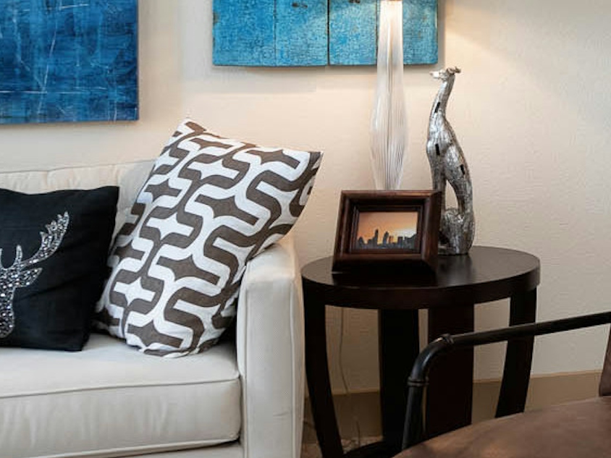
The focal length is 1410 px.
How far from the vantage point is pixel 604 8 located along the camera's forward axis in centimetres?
362

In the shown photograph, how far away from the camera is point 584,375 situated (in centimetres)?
380

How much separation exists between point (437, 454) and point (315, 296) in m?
0.87

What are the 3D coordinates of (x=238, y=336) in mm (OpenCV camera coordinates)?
(-109, 200, 2755)

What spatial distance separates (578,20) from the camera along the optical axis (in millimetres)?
3623

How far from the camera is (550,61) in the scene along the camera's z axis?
3.63 meters

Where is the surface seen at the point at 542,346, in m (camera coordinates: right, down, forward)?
(0.63, 0.32, 3.76)

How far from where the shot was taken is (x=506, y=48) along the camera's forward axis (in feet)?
11.9

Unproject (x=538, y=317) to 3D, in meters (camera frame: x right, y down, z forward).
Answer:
(0.61, 0.24, 3.65)

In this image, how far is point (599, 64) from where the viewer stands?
364 centimetres

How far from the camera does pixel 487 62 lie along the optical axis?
11.9ft

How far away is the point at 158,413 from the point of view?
2.74 m

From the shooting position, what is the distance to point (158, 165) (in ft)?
10.5
